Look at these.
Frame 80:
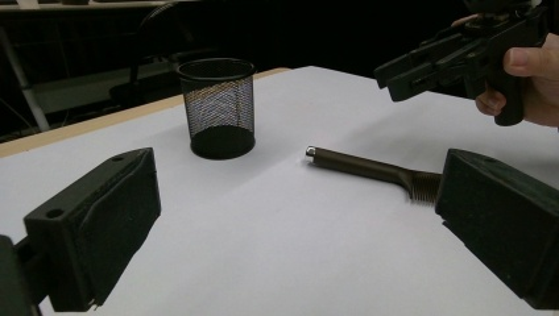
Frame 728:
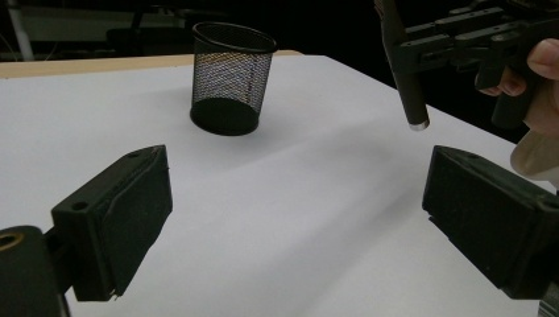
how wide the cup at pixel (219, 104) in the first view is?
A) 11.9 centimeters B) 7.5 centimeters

B)

